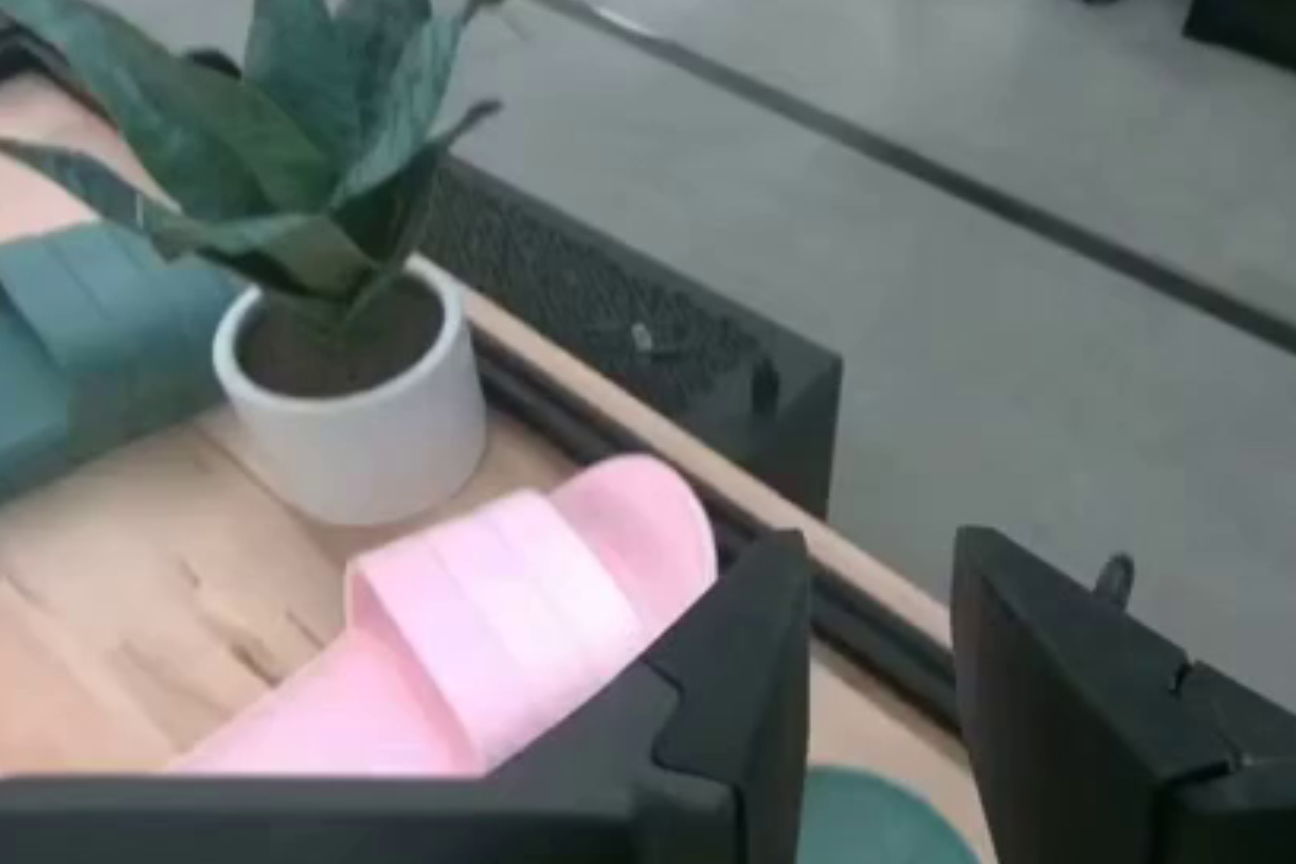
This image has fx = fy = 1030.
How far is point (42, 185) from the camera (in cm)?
58.2
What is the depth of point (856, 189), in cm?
200.1
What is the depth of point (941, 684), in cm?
37.9
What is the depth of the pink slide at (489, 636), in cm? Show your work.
True size ~ 19.5 cm
Edge pixels: (174, 762), (714, 547)
Apparent size = sqrt((714 - 174)**2 + (762 - 547)**2) = 581 px
Depth = focal length * true size / apparent size = 1030 * 19.5 / 581 = 34.6 cm
